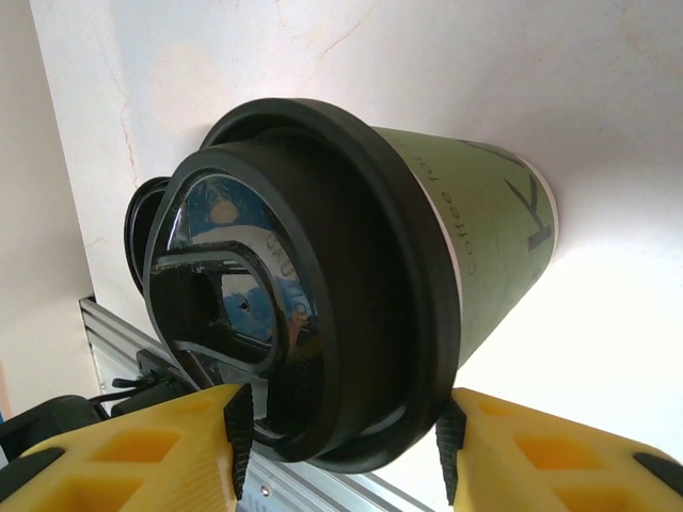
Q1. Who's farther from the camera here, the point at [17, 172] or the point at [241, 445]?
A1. The point at [17, 172] lies farther out.

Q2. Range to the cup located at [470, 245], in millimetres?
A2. Depth: 90 mm.

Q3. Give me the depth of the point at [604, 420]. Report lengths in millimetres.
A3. Maybe 162 mm.

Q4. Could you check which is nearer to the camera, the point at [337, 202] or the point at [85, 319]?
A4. The point at [337, 202] is nearer the lens.

